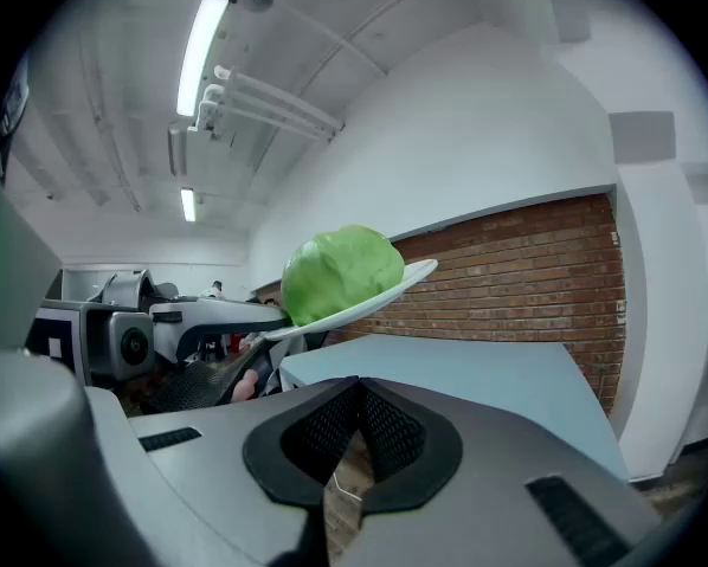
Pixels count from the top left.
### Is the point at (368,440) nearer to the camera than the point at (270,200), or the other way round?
the point at (368,440)

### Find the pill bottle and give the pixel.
can't see any pill bottle

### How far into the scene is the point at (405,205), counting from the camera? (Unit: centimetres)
100.2cm

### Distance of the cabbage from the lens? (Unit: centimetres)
8.9cm

